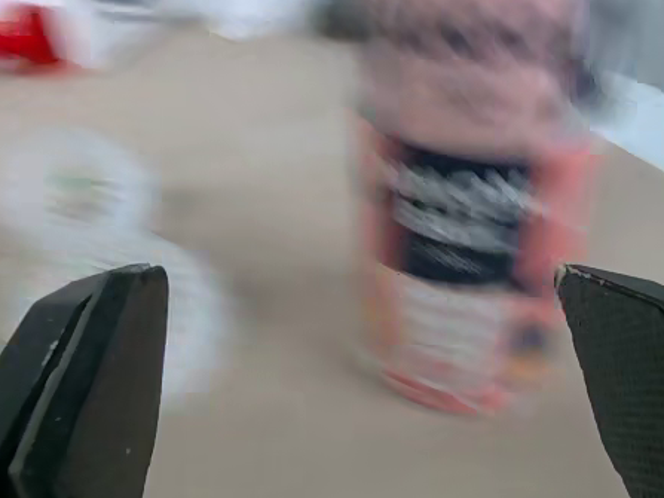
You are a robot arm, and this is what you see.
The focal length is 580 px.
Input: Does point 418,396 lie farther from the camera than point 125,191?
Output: no
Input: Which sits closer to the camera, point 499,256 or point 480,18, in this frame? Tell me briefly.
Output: Point 480,18 is nearer.
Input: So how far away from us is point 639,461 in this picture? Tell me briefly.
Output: Roughly 8.1cm.
